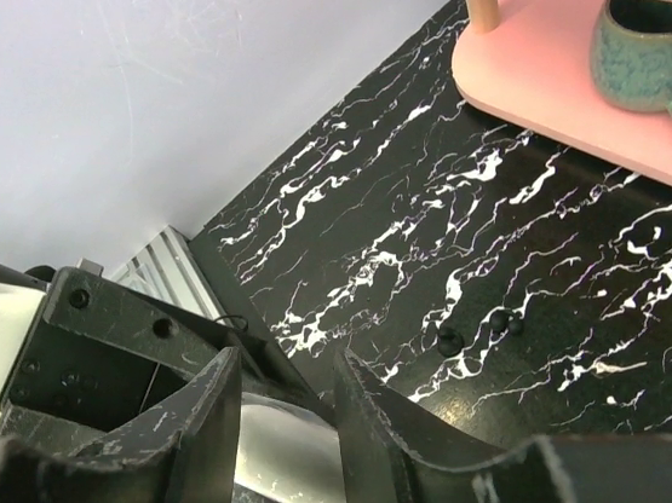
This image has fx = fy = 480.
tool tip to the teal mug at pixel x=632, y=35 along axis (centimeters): 29
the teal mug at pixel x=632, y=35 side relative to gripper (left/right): right
